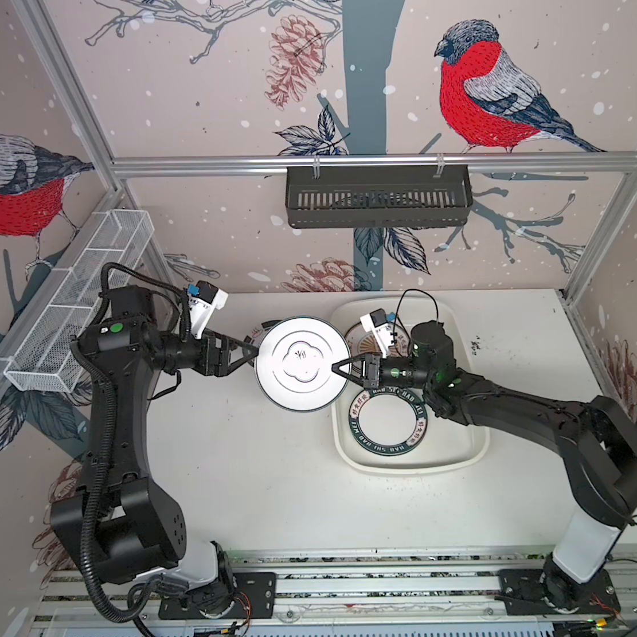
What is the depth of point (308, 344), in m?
0.80
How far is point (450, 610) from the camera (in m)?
0.74
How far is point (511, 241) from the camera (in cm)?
114.7
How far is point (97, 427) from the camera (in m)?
0.46
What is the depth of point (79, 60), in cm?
80.0
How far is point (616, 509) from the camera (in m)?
0.47
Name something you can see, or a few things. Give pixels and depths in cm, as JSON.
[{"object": "horizontal aluminium frame bar", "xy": [124, 165], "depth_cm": 94.1}, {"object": "black hanging wire basket", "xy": [316, 199], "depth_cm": 95.5}]
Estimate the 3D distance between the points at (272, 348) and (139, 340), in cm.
27.5
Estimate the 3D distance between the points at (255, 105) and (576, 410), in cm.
83.1
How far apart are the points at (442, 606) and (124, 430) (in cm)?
62.6
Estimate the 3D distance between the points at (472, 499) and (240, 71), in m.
0.99
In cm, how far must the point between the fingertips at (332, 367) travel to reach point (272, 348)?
12.0
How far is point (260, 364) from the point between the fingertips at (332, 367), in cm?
13.6
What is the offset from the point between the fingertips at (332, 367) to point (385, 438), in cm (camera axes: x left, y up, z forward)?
-11.3, -16.7, 12.4
